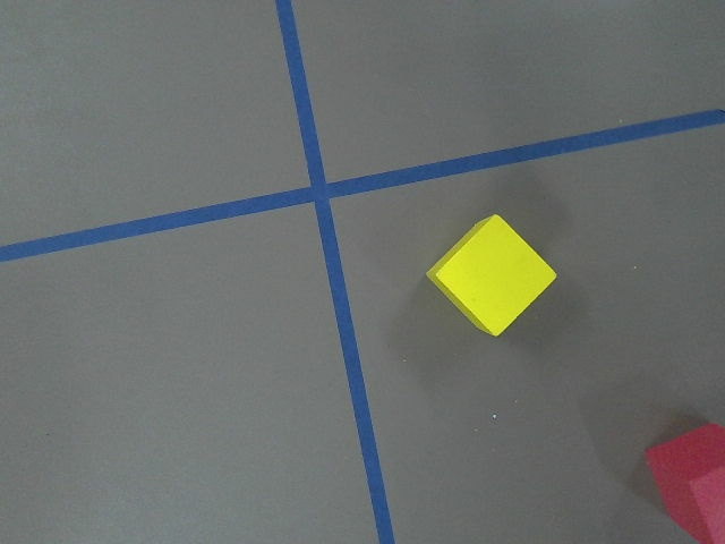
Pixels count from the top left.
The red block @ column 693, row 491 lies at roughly 12 in from the camera.
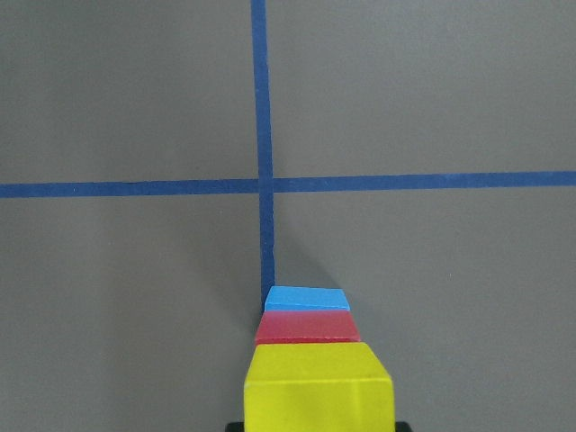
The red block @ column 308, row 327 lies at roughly 9 in from the camera.
